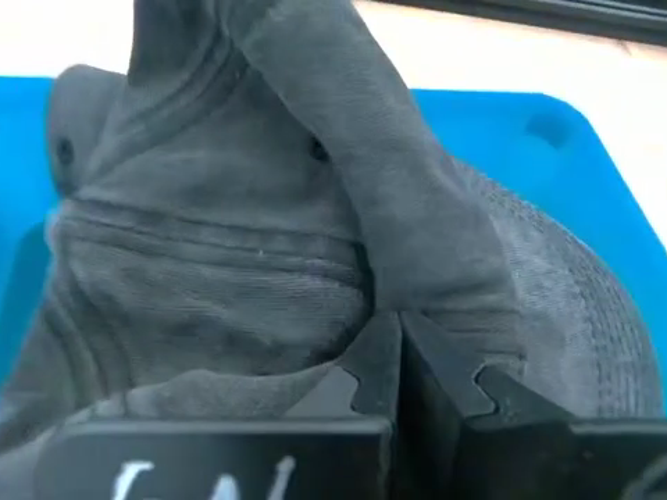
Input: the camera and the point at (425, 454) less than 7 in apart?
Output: yes
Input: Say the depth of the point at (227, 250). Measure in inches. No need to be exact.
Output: 5 in.
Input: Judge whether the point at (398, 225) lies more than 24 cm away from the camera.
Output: no
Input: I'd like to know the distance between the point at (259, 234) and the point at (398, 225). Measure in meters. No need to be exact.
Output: Approximately 0.04 m.
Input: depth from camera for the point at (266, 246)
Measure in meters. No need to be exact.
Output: Depth: 0.12 m.
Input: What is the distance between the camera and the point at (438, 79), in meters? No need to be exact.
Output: Roughly 0.31 m from the viewpoint.
